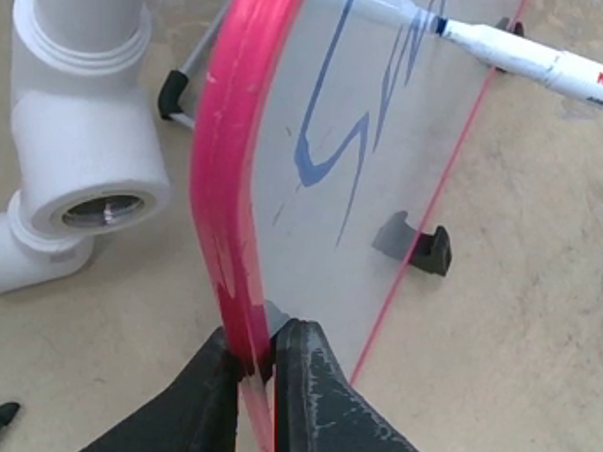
Which of these is closer to the viewer: the point at [138, 451] or the point at [27, 255]? The point at [138, 451]
Tell me how far into the scene the point at [257, 289] sits, measured from the camera. Use cm. A rough figure will do. About 11 centimeters
Estimate the real-world distance between the point at [257, 289] and the point at [6, 231]. Use cm. A rough figure will do. About 24 centimeters
When you look at this photo, can you tell me which of the two, the point at [6, 231] or the point at [491, 229], is positioned farther away from the camera that took it? The point at [491, 229]
Find the depth of the point at [464, 264]. Use cm. A rough figure will do. About 41 centimeters
camera to the point at [127, 72] distance pls
Use cm. A rough figure will do. About 25 centimeters
